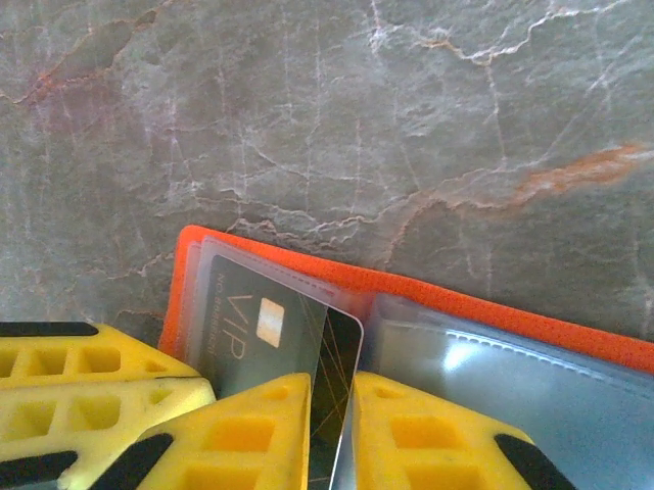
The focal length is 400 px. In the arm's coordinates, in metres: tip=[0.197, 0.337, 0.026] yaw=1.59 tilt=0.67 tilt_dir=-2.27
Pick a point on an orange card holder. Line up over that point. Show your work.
Orange card holder: pixel (308, 267)
Where the gripper would land: (332, 391)
Offset right in the picture ≈ -0.012 m
Offset up in the picture ≈ 0.028 m
Picture right, in the arm's axes = (cos(yaw), sin(yaw)) = (cos(1.59), sin(1.59)) = (-0.019, 1.000)
Picture up, in the arm's axes = (-sin(yaw), cos(yaw)) = (-1.000, -0.019)
Move = offset right * picture right + offset up * picture up = -0.012 * (-0.019, 1.000) + 0.028 * (-1.000, -0.019) = (-0.028, -0.013) m
New position = tip + move = (0.197, 0.337) + (-0.028, -0.013) = (0.169, 0.324) m
Length of the move = sqrt((-0.028)^2 + (-0.013)^2) = 0.031 m
Lined up already (within 0.02 m)? 0.031 >= 0.02, so no
